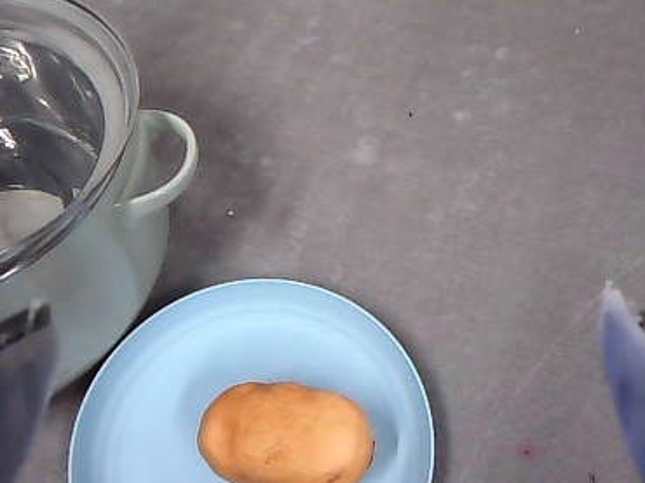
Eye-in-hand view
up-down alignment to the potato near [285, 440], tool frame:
20.1 centimetres down.
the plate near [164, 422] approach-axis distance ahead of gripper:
26.2 centimetres.
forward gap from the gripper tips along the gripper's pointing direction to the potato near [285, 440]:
21.1 centimetres.
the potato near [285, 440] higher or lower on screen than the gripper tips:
Lower.
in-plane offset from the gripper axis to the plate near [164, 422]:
9.9 centimetres to the left / 23.1 centimetres down.
